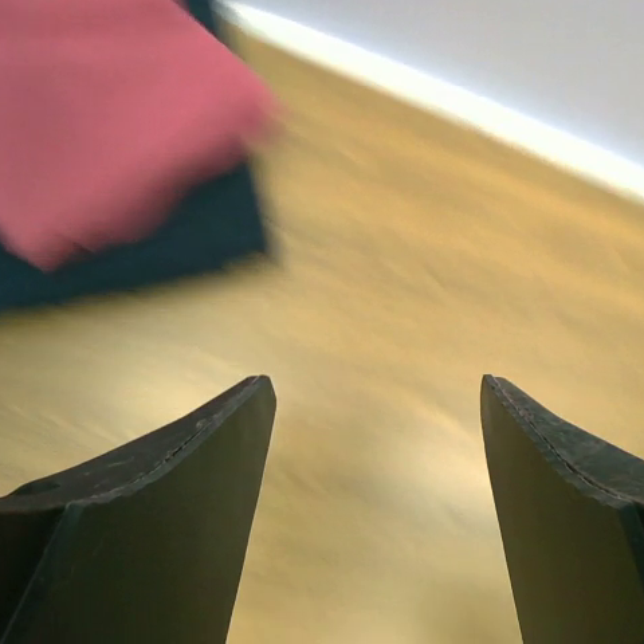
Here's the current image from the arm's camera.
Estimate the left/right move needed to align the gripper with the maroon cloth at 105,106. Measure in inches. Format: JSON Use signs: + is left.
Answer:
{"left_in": 6.6}
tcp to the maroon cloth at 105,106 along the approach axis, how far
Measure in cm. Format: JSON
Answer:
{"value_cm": 21.8}
